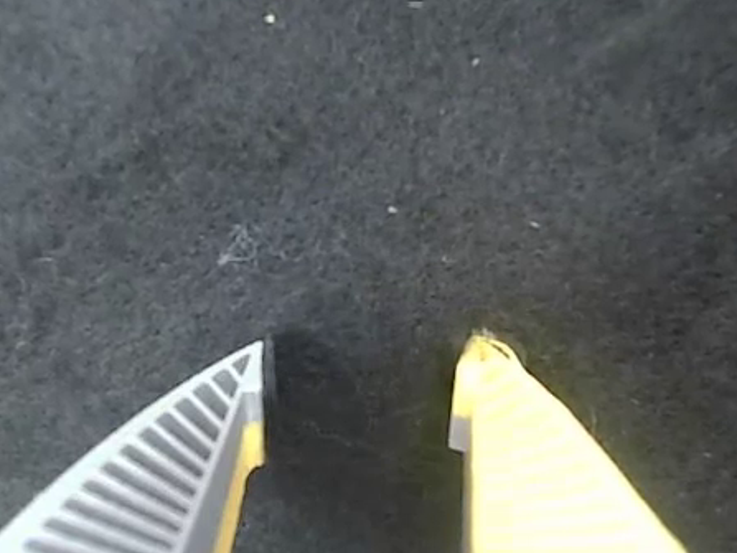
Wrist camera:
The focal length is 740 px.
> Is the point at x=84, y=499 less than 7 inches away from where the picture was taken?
yes
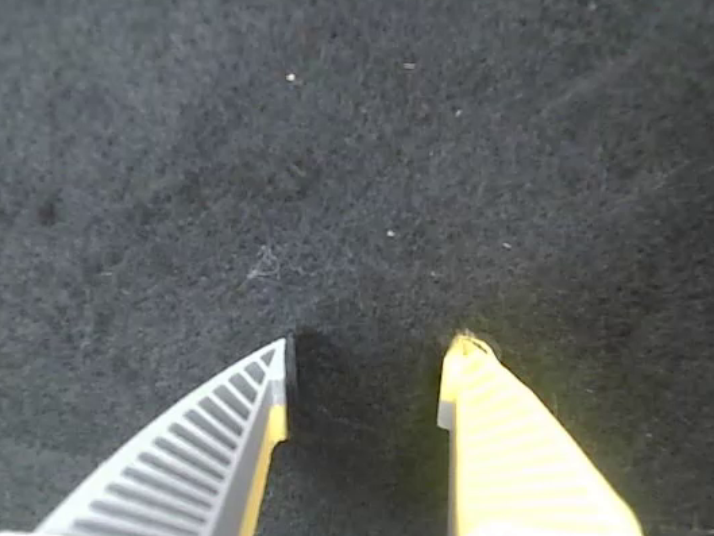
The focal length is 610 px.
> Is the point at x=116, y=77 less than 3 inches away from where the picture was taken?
no
